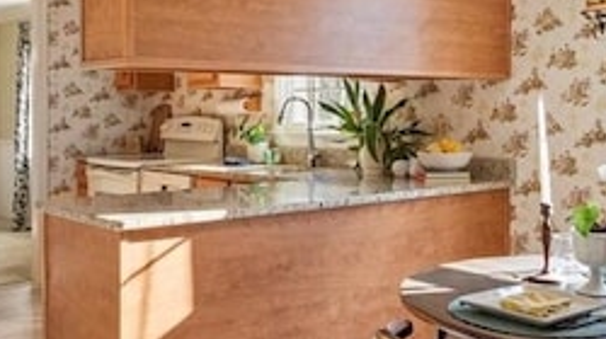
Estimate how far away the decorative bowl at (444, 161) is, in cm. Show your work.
Edges: (416, 160), (471, 161)
Actual size ≈ 26.8 cm
Size in the image = √((471 - 416)² + (161 - 160)²) = 55 px
Focal length ≈ 820 px
Distance = focal length × actual size / size in the image = 820 × 26.8 / 55 = 399.6 cm
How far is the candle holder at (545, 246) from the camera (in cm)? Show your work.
Edges: (539, 202), (543, 283)
Actual size ≈ 24.0 cm
Size in the image = √((543 - 539)² + (283 - 202)²) = 81 px
Distance = focal length × actual size / size in the image = 820 × 24.0 / 81 = 243.0 cm
